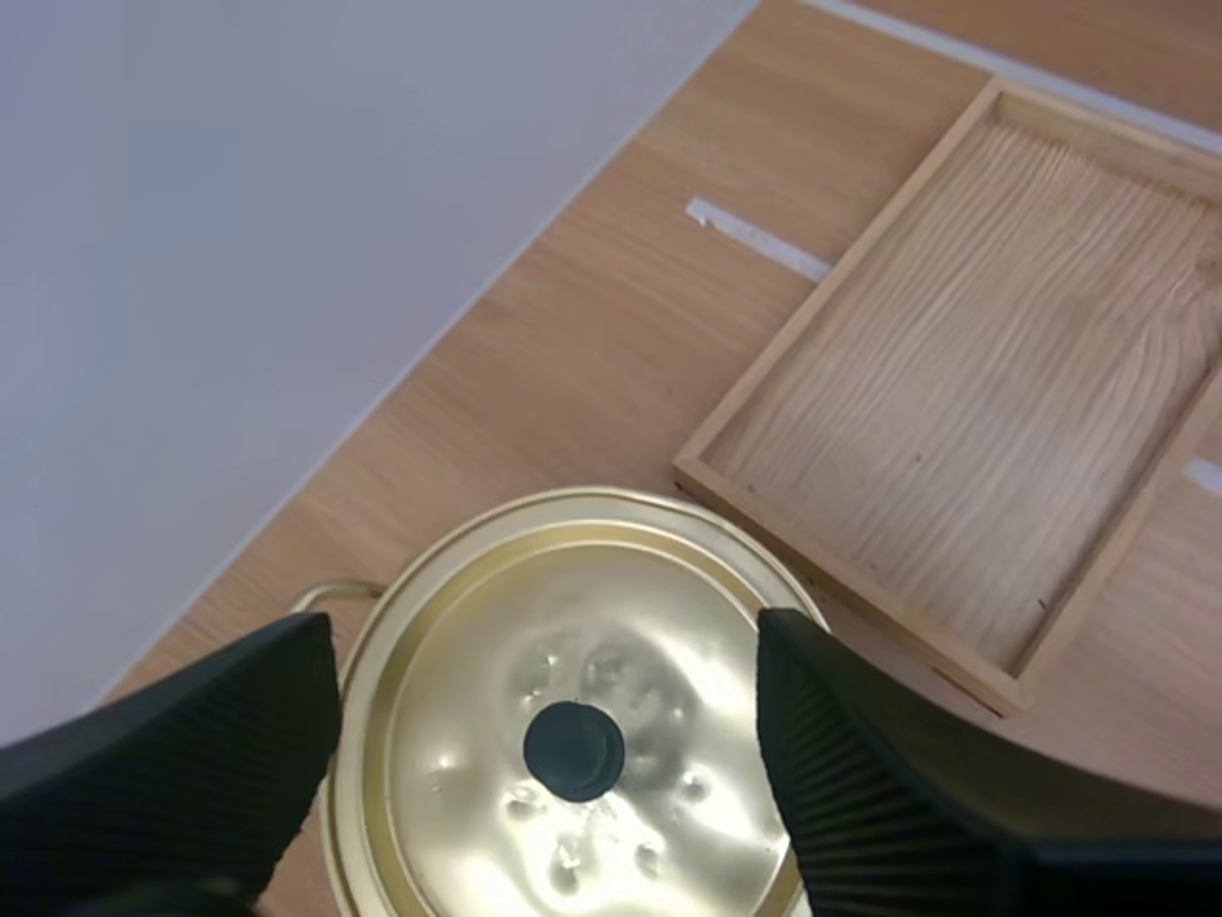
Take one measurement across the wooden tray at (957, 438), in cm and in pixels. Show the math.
Actual span ~ 15.8 cm
Edge pixels: (849, 250), (1167, 479)
Span in the image = sqrt((1167 - 849)**2 + (479 - 250)**2) = 392 px
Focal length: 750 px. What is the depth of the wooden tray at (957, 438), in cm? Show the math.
Depth = focal length * actual span / span in the image = 750 * 15.8 / 392 = 30.2 cm
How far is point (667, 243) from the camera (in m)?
0.386
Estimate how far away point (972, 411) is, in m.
0.318
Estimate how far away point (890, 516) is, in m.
0.306
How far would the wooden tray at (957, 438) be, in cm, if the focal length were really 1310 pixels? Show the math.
Depth = focal length * actual span / span in the image = 1310 * 15.8 / 392 = 52.8 cm
